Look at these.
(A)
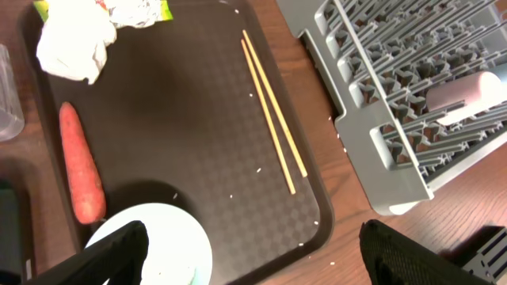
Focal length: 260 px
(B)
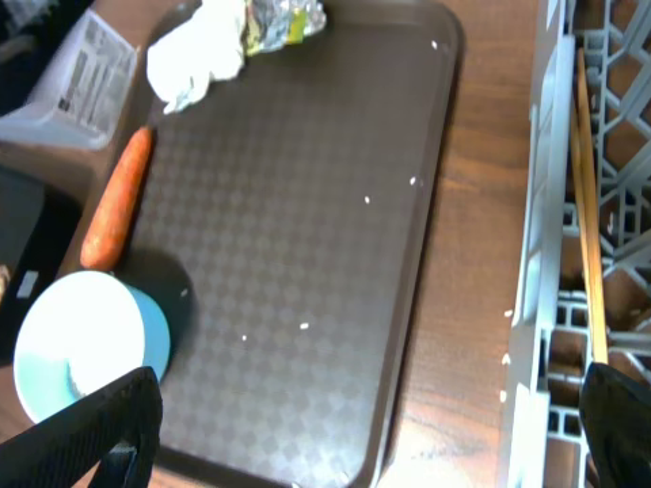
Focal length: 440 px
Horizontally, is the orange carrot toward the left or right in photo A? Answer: Left
